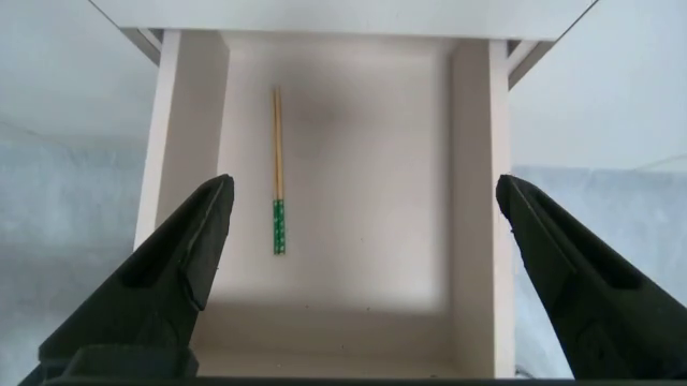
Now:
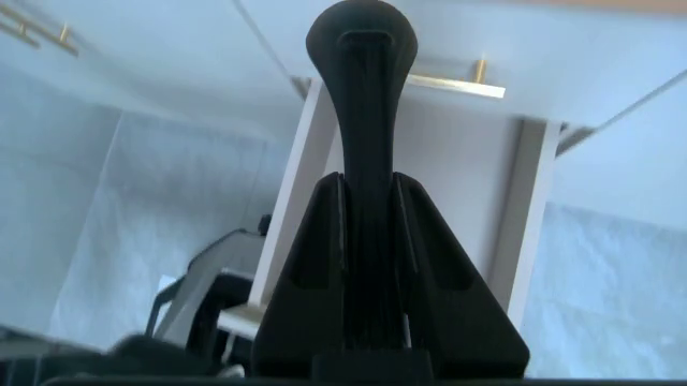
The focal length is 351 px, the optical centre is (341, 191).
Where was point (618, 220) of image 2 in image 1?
[550, 171]
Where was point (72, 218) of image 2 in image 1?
out of view
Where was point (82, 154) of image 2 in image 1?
out of view
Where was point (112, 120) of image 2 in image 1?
out of view
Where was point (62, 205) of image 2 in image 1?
out of view
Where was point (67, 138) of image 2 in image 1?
out of view
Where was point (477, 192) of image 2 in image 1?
[411, 157]
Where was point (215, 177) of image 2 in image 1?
[91, 211]
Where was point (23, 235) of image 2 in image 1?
out of view
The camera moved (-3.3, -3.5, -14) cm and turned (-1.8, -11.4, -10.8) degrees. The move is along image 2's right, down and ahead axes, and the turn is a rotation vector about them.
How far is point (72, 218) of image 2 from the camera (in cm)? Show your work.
Same point in image 1: out of view, so can't triangulate
Depth ~ 112.0 cm
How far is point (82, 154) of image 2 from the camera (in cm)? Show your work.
Same point in image 1: out of view, so can't triangulate
Depth ~ 108.7 cm
